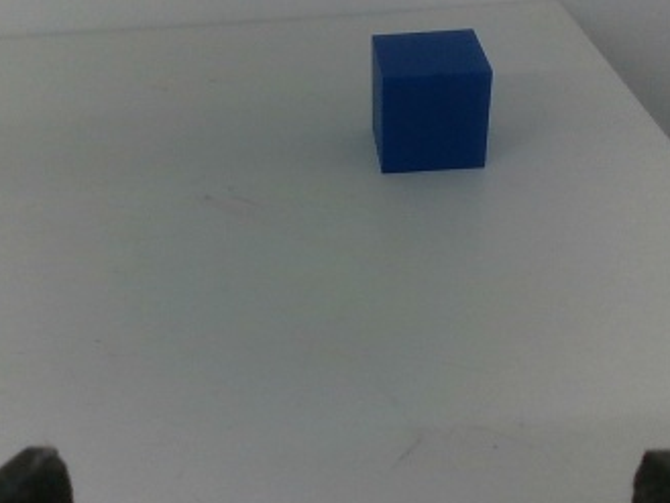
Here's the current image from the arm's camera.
How wide must the gripper open to fit around the blue cube? Answer: 54 millimetres
Estimate the camera's range to the blue cube. Answer: 422 millimetres
